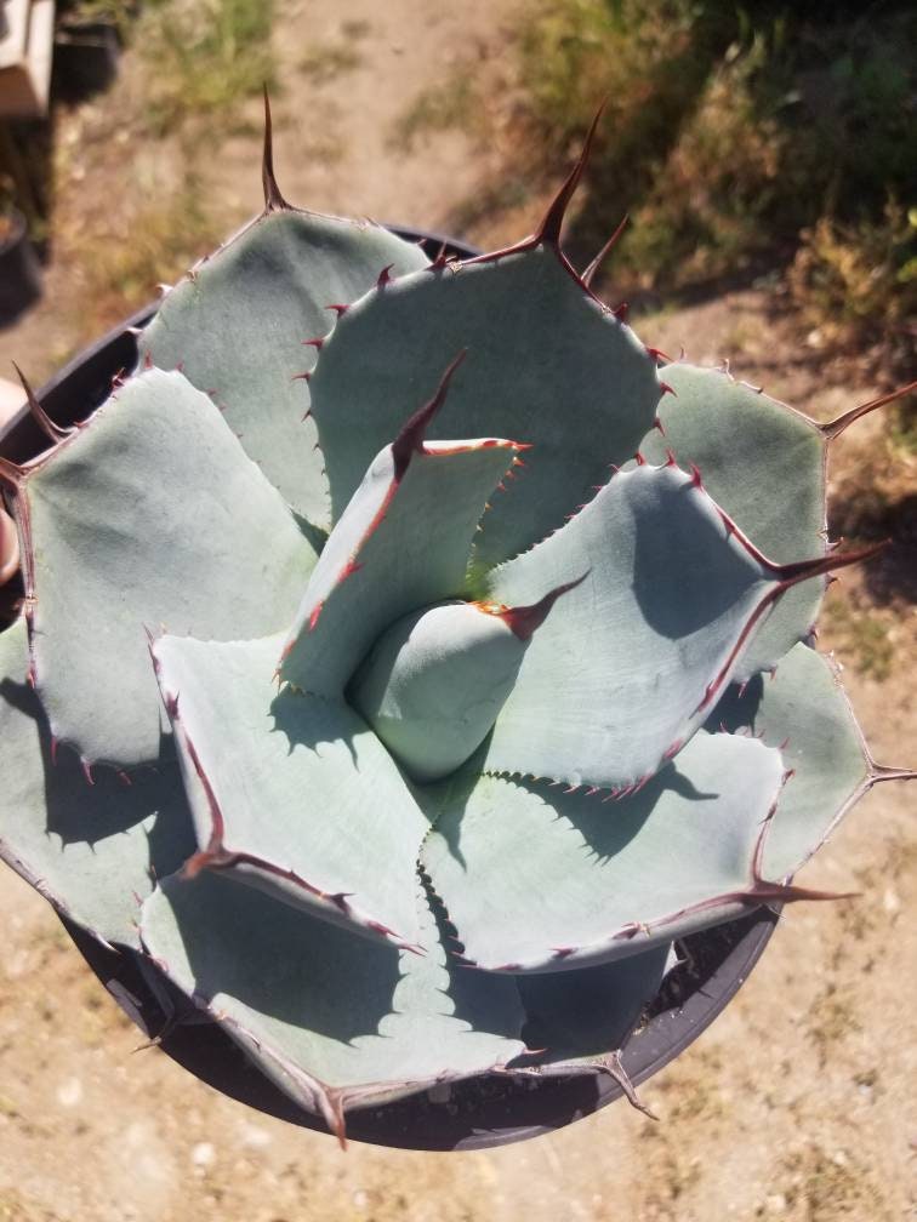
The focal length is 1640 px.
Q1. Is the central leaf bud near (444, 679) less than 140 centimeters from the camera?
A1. yes

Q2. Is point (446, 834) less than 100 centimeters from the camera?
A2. yes

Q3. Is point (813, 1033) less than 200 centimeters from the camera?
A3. yes

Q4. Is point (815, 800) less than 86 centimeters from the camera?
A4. yes

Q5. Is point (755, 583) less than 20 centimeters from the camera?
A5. no

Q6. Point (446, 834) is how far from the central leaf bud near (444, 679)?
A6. I get 0.068 meters.

